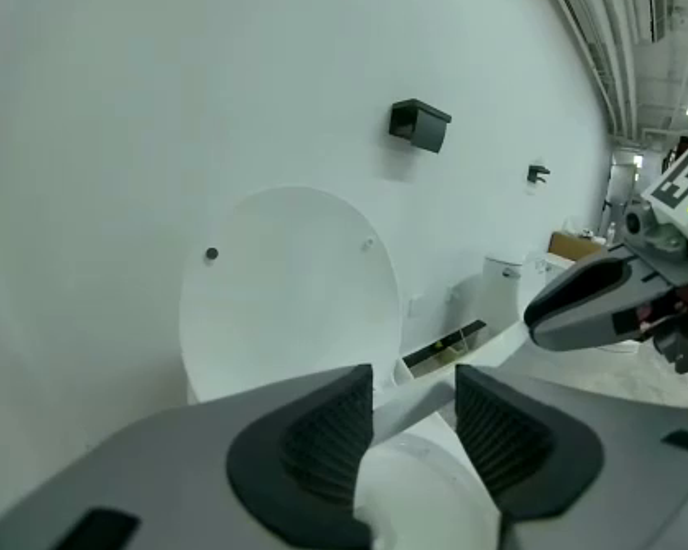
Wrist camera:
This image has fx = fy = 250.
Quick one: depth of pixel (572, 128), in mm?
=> 1301 mm
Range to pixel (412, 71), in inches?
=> 24.4 in
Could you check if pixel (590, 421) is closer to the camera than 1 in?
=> Nope
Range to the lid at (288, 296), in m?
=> 0.403 m
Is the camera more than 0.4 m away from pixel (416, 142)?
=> Yep
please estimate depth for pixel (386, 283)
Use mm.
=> 476 mm
